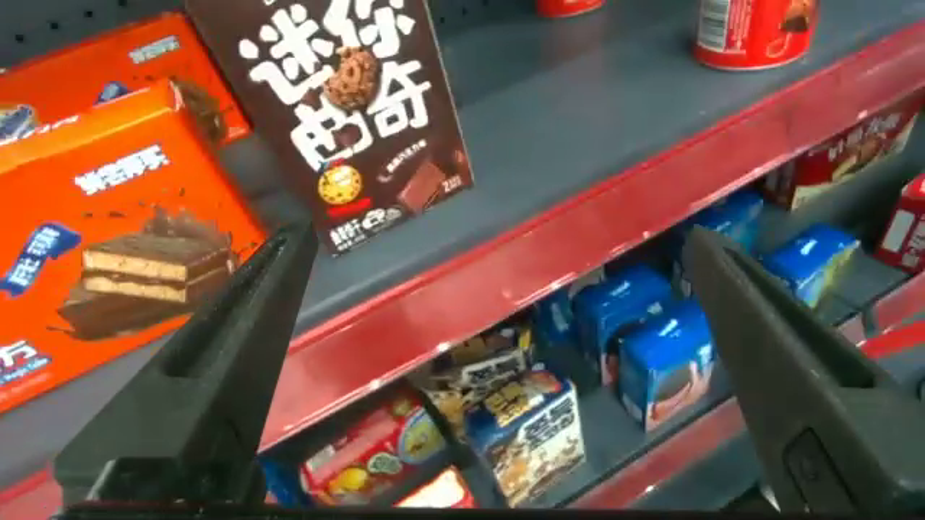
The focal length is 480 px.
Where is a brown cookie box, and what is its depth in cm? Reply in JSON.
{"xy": [354, 117], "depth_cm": 22.0}
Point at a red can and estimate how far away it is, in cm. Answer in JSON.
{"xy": [750, 29], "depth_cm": 29.1}
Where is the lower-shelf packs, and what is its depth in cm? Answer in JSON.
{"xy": [638, 340], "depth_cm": 51.0}
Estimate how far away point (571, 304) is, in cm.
60.3
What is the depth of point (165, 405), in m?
0.072
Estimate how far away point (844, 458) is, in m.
0.070
